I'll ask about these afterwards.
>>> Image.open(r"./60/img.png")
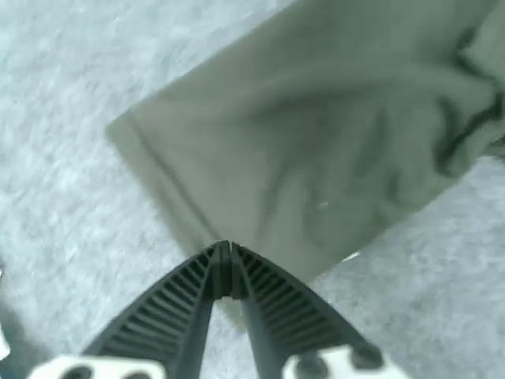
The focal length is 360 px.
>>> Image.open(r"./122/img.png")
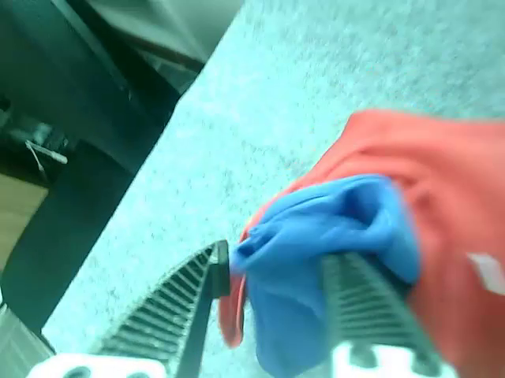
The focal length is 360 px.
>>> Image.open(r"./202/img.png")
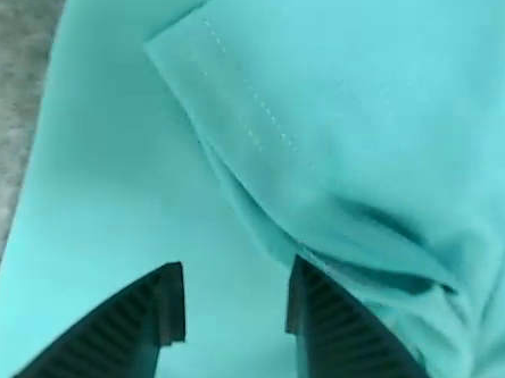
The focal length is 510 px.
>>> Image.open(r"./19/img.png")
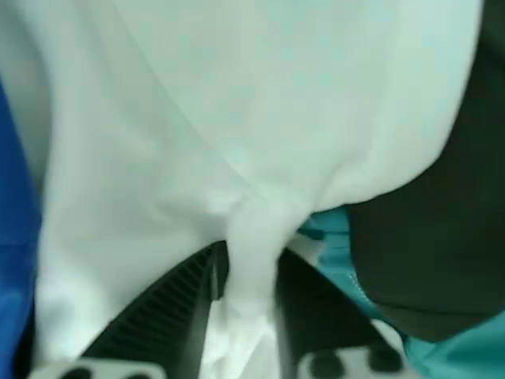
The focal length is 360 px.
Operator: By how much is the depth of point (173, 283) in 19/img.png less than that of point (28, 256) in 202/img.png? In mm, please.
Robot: 36 millimeters
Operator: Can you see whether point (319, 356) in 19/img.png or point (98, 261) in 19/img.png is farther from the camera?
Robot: point (98, 261) in 19/img.png
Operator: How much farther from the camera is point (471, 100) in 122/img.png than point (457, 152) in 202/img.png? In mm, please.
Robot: 125 millimeters
